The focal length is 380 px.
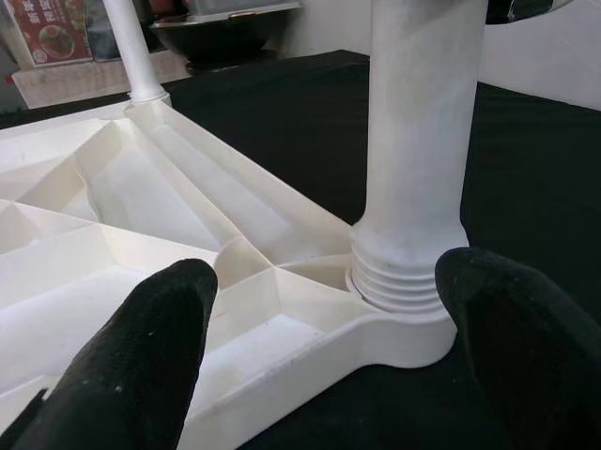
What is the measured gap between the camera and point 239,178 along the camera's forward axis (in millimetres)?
332

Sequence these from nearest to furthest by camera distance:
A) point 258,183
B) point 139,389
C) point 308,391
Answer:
point 139,389 < point 308,391 < point 258,183

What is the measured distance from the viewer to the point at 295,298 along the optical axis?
0.646 feet

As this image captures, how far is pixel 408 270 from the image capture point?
0.558ft

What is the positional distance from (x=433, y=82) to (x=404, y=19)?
0.023 m

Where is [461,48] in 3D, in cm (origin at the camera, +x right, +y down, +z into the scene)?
(5.3, -6.0, 12.9)

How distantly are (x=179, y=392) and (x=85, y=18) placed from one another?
3.446ft

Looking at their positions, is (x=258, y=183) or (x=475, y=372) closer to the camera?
(x=475, y=372)

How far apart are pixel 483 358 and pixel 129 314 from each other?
0.071 m

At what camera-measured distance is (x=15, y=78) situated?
0.864 metres

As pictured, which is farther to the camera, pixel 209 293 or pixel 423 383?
pixel 423 383

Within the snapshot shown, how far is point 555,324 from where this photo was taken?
2.50 inches

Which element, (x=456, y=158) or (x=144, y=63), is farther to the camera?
(x=144, y=63)

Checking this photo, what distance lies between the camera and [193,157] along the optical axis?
1.279 feet

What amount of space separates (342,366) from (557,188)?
27.0 cm

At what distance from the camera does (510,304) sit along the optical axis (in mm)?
72

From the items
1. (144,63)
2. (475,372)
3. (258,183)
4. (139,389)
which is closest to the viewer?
(139,389)

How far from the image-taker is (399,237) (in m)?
0.167

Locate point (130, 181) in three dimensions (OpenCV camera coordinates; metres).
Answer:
(-0.160, -0.040, 0.351)

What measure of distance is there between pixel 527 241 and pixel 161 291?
273 millimetres

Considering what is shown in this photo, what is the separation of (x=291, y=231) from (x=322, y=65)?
0.653 m

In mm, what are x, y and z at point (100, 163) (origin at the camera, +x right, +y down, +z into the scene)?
(-208, -63, 387)

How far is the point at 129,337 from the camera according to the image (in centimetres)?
6.4
